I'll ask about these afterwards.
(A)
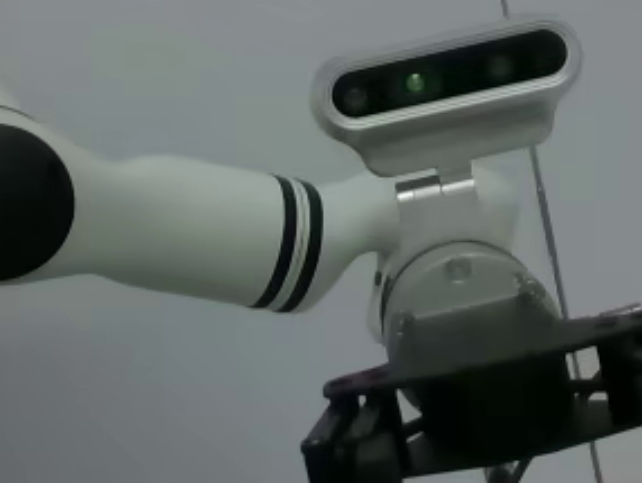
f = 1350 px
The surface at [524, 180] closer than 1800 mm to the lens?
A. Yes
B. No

A

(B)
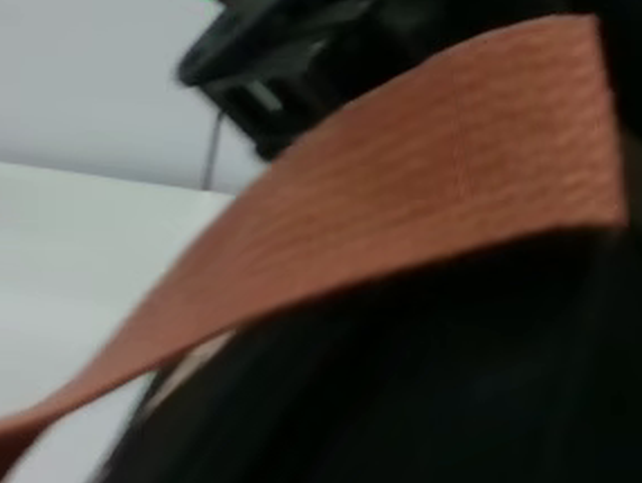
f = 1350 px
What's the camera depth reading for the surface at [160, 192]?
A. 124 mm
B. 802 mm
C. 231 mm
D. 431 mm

B

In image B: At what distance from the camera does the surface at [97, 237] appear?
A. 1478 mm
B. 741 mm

B

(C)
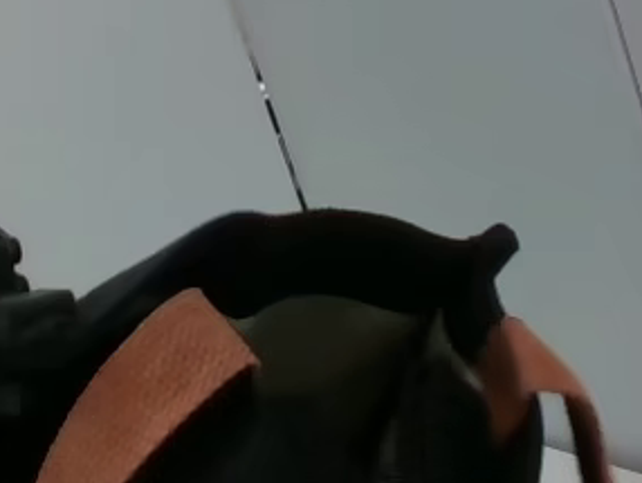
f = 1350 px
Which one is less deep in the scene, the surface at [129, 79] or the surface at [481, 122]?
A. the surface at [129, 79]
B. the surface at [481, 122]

B

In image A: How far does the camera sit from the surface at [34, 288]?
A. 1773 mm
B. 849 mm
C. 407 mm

B

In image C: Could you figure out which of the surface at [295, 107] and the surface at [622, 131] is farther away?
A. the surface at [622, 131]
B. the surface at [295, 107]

B

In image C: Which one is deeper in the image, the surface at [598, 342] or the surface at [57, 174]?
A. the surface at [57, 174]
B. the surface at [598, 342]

A

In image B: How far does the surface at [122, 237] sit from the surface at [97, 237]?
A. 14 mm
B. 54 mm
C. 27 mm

A

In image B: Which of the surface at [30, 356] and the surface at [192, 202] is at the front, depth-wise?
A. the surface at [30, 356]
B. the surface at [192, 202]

A

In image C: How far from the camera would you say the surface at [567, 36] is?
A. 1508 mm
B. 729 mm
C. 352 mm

B

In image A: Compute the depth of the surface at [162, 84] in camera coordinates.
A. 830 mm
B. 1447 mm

A

